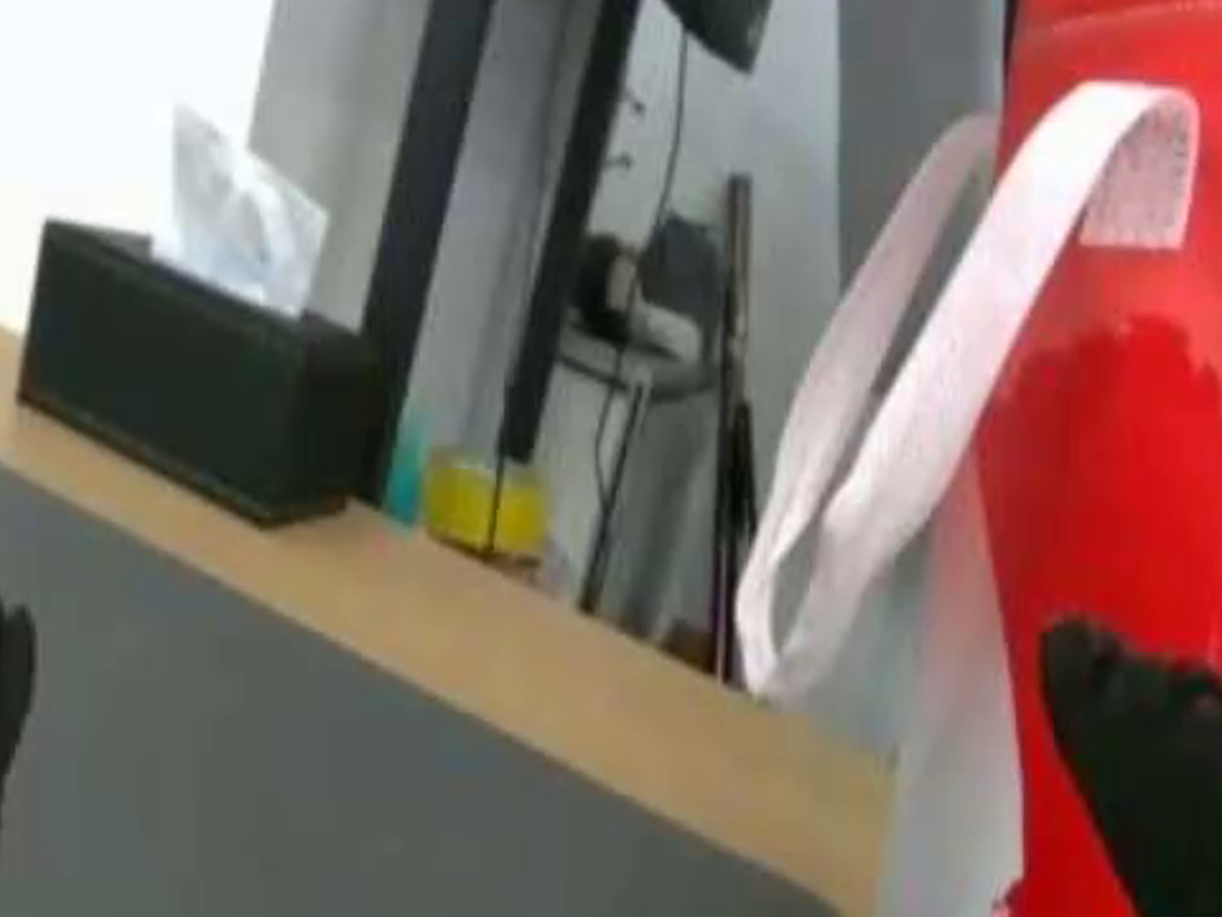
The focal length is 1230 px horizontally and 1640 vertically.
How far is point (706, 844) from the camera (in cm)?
61.4
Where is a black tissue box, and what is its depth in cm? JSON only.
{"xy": [235, 401], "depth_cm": 82.9}
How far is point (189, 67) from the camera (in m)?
0.939
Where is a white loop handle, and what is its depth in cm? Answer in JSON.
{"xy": [1101, 171], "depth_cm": 23.5}
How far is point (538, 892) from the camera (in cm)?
52.6
